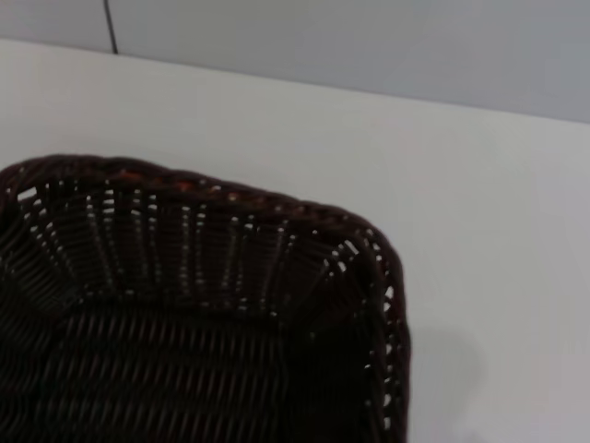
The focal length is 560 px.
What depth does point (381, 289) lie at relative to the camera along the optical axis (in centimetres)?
25.7

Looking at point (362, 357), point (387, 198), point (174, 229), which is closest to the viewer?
point (362, 357)

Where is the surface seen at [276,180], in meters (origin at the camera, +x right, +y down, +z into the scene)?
(-0.019, -0.031, 0.409)

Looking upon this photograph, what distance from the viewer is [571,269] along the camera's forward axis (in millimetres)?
391

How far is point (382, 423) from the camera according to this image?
0.736 feet

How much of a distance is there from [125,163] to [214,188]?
4.5cm

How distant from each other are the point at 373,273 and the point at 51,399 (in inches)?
7.27

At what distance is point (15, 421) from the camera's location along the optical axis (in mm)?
289

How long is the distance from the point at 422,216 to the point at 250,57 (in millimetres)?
189

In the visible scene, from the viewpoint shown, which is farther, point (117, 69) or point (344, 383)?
point (117, 69)

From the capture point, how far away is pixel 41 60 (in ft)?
1.48

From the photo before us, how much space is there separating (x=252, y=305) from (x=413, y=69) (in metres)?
0.23

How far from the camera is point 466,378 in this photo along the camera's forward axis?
0.34 metres

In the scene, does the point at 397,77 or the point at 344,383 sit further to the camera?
the point at 397,77

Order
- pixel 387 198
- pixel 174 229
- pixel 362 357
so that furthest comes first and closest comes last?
pixel 387 198, pixel 174 229, pixel 362 357

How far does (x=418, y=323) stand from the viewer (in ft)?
1.16

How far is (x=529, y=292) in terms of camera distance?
376 millimetres

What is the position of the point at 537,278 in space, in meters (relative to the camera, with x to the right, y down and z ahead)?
(0.161, 0.038, 0.383)

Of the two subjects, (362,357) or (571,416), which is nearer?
(362,357)

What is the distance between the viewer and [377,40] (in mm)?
425

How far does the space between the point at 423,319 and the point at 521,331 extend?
63 mm

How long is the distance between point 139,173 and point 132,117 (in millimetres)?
170

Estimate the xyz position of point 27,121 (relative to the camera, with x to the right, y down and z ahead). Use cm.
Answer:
(-20.1, -7.4, 41.3)
